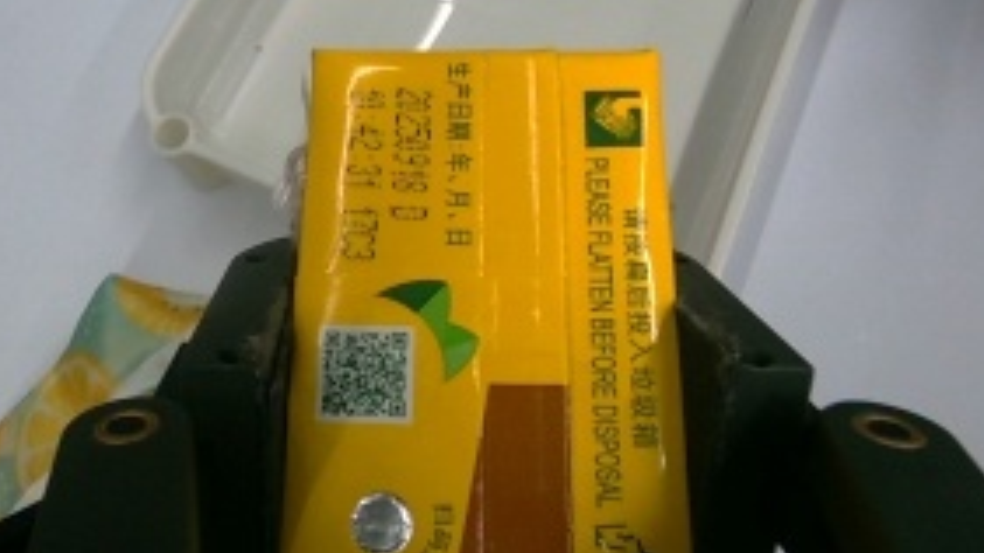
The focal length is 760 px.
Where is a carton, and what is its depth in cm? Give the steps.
Location: (484, 355)
Edge pixels: (295, 351), (674, 351)
Span in the image = 674 - 295 = 379 px
Physical span ≈ 4.1 cm
Depth = focal length * physical span / span in the image = 760 * 4.1 / 379 = 8.2 cm
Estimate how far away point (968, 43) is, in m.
0.282
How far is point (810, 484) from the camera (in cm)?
7.0
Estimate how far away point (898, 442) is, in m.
0.066
